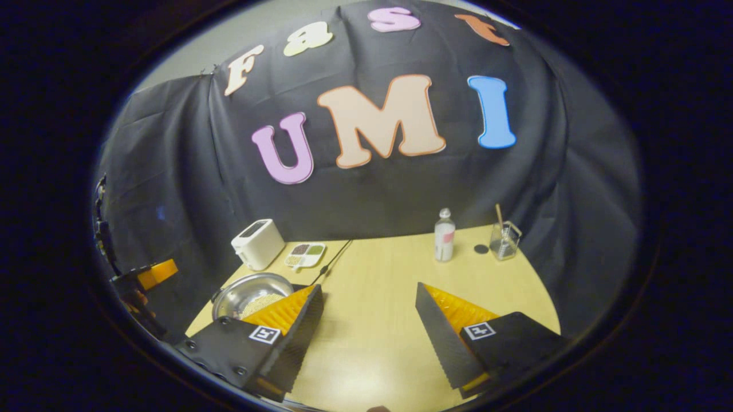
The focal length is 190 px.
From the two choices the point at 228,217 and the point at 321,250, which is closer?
the point at 321,250

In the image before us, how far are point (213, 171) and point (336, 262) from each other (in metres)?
0.89

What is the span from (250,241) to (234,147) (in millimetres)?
534

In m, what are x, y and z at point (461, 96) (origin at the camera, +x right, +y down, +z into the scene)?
(0.291, -0.400, 0.403)

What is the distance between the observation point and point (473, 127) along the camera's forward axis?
45.2 cm

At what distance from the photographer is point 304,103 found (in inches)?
20.61

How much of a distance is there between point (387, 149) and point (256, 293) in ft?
2.22

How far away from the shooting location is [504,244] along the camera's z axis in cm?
43.8

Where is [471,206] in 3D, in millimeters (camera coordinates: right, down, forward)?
(388, -19, 605)

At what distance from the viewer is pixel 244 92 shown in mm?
537

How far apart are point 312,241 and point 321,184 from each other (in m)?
0.33

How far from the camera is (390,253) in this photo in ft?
2.17

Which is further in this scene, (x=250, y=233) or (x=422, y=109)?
(x=250, y=233)

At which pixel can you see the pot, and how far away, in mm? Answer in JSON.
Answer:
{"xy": [241, 291], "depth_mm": 429}

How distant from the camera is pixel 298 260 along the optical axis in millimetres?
688

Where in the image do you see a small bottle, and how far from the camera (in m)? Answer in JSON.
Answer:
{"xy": [444, 234], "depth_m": 0.488}

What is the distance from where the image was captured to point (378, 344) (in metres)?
0.31

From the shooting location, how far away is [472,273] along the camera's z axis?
18.17 inches

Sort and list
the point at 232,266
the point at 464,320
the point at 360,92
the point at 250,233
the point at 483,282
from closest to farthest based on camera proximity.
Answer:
1. the point at 464,320
2. the point at 483,282
3. the point at 360,92
4. the point at 250,233
5. the point at 232,266

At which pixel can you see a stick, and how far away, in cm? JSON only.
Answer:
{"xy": [499, 214], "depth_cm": 47.9}
